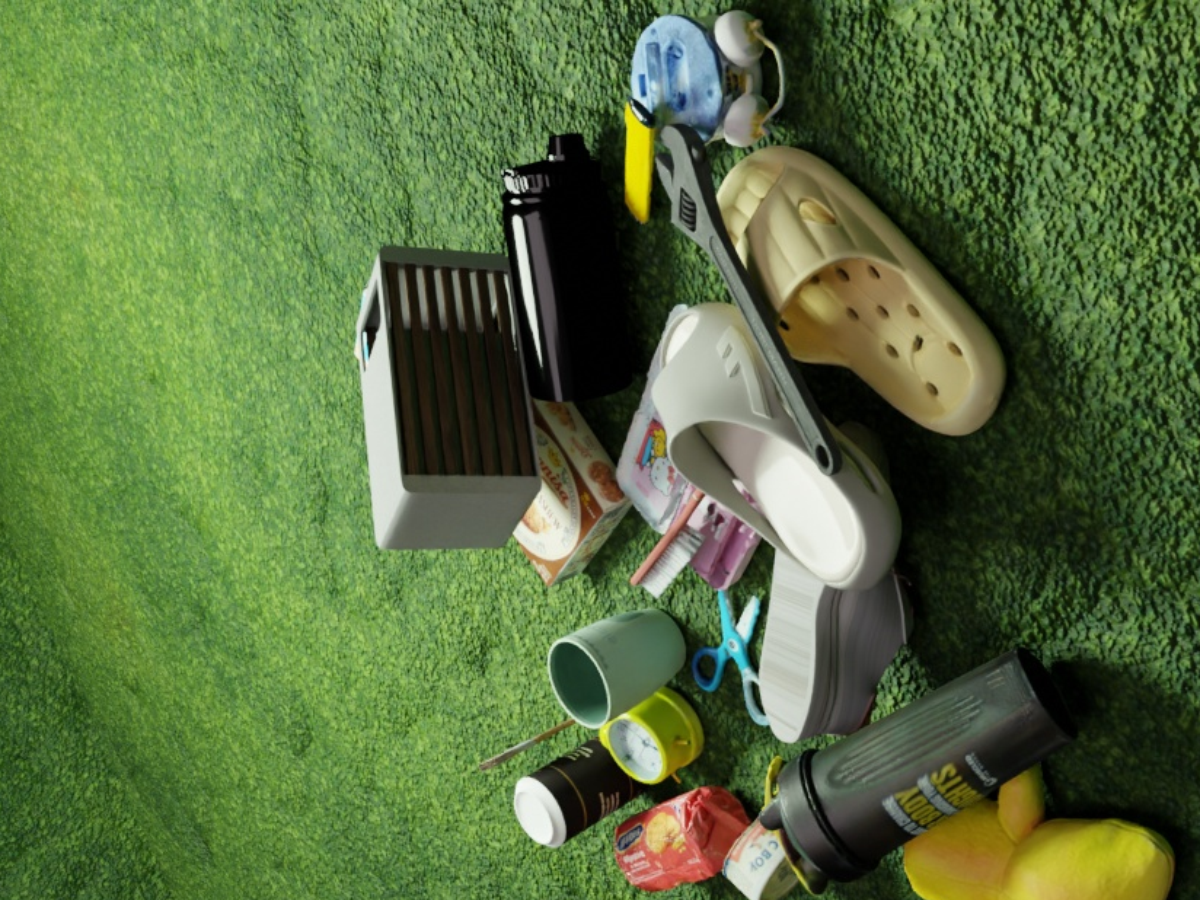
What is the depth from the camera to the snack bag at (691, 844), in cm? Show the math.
Opposite edges: (620, 869), (746, 812)
True size across the view ~ 12.7 cm
Apparent size = sqrt((746 - 620)**2 + (869 - 812)**2) = 138 px
Focal length ~ 1340 px
Distance from the camera = focal length * true size / apparent size = 1340 * 12.7 / 138 = 123.3 cm
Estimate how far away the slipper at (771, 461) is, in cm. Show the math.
Opposite edges: (661, 341), (880, 581)
True size across the view ~ 22.3 cm
Apparent size = sqrt((880 - 661)**2 + (581 - 341)**2) = 325 px
Distance from the camera = focal length * true size / apparent size = 1340 * 22.3 / 325 = 91.9 cm
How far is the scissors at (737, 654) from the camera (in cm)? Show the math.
Opposite edges: (755, 595), (764, 726)
True size across the view ~ 11.3 cm
Apparent size = sqrt((764 - 755)**2 + (726 - 595)**2) = 131 px
Distance from the camera = focal length * true size / apparent size = 1340 * 11.3 / 131 = 115.6 cm
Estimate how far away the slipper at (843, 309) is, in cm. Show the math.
Opposite edges: (732, 167), (976, 431)
True size across the view ~ 23.8 cm
Apparent size = sqrt((976 - 732)**2 + (431 - 167)**2) = 359 px
Distance from the camera = focal length * true size / apparent size = 1340 * 23.8 / 359 = 88.8 cm
